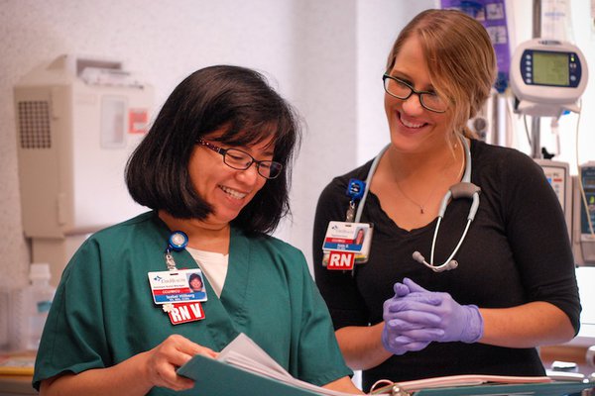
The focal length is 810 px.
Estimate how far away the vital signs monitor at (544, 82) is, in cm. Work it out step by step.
Edges: (549, 39), (550, 117)
True size: about 25.3 cm
Size in the image = sqrt((550 - 549)^2 + (117 - 39)^2) = 78 px
Depth = focal length * true size / size in the image = 810 * 25.3 / 78 = 262.7 cm
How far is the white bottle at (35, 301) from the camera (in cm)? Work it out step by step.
Edges: (44, 263), (16, 350)
True size: about 28.1 cm
Size in the image = sqrt((44 - 16)^2 + (350 - 263)^2) = 91 px
Depth = focal length * true size / size in the image = 810 * 28.1 / 91 = 250.1 cm
